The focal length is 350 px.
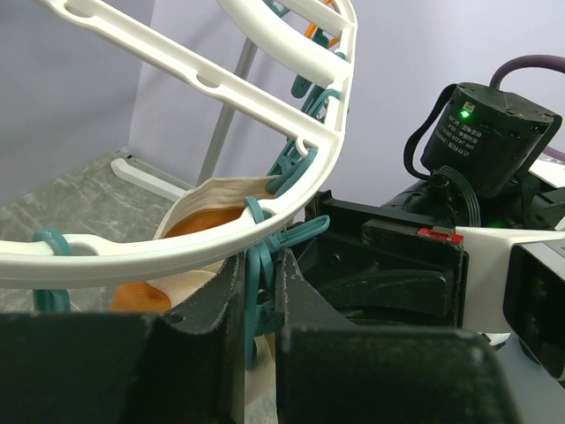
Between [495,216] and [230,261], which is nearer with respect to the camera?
[230,261]

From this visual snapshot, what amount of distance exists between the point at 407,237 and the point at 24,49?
54.9 centimetres

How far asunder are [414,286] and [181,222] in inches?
5.11

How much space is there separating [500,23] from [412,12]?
0.146 m

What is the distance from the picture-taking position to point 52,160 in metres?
0.600

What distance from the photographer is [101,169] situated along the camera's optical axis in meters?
0.706

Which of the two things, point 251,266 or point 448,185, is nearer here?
point 251,266

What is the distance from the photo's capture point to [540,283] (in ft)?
0.440

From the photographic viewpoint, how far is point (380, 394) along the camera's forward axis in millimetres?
30

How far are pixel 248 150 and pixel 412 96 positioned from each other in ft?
1.176

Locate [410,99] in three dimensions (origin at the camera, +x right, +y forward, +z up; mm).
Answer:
(251, 668, 223)

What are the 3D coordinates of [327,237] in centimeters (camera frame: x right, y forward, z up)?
(2.6, 19.4, -1.3)

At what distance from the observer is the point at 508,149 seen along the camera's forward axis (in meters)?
0.193

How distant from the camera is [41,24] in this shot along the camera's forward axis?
46.5cm

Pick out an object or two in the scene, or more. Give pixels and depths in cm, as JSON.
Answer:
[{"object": "teal clothespin", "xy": [261, 265], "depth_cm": 12.5}]

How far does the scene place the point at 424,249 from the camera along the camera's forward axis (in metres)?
0.162

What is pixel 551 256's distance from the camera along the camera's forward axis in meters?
0.134

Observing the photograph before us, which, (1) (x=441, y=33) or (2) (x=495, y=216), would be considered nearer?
(2) (x=495, y=216)
